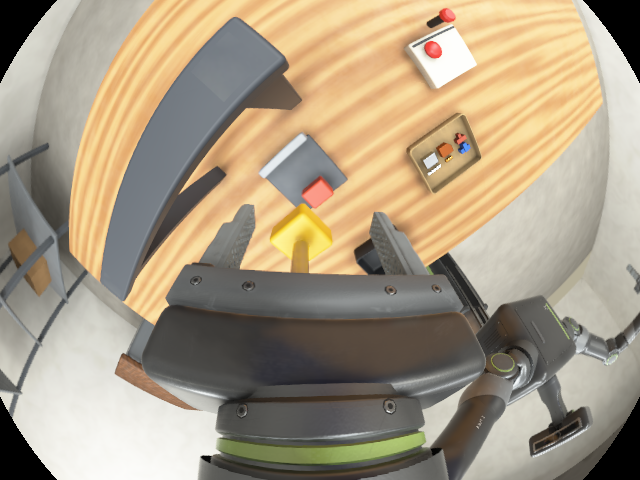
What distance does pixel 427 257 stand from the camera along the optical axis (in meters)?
0.547

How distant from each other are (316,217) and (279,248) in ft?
0.166

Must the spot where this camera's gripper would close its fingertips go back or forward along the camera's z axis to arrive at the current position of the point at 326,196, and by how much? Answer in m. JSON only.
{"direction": "forward", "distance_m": 0.234}

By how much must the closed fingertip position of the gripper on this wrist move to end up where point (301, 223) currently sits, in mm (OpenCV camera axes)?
(-13, 1, 42)

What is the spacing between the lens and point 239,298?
6.5 cm

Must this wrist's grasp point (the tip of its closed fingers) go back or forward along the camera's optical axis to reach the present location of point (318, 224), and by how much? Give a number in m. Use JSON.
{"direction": "forward", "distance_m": 0.054}

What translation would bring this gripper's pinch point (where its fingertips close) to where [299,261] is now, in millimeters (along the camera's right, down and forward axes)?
(-13, 35, 20)

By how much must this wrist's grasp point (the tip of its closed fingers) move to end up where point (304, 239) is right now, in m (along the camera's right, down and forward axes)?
(-0.011, 0.016, 0.053)

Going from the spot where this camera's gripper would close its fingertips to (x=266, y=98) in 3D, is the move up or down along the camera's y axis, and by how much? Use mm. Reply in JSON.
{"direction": "up", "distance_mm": 75}

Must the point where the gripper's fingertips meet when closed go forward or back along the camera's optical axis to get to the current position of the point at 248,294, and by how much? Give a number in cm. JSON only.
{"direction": "back", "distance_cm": 9.6}

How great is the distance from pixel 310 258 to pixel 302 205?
5.7cm

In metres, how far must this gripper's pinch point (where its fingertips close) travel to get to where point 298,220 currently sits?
0.044

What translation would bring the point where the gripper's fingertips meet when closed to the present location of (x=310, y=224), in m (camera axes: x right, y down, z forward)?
(-0.005, 0.001, 0.044)

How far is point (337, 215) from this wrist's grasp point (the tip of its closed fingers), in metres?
0.308

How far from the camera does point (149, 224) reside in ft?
0.335

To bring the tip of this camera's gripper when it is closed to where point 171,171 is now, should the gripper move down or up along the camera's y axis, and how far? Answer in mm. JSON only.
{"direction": "up", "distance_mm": 18}

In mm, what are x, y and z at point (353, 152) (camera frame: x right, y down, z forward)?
(65, -169, 389)

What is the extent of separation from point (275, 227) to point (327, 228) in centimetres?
5.6

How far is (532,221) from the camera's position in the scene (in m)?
1.522

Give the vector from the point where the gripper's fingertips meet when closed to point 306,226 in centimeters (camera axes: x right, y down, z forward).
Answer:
(-0.8, 0.3, 4.4)
